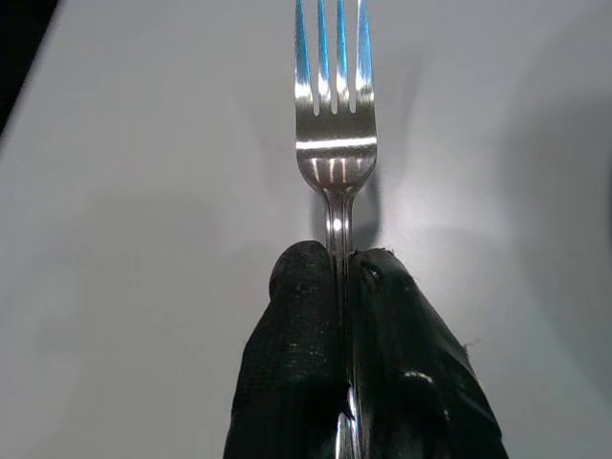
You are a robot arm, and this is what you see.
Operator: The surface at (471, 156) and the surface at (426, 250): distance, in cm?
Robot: 4.0
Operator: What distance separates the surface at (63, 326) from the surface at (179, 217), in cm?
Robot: 6.3
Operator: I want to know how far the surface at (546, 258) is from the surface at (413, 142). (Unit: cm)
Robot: 6.1
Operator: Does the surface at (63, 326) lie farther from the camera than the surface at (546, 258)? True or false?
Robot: True
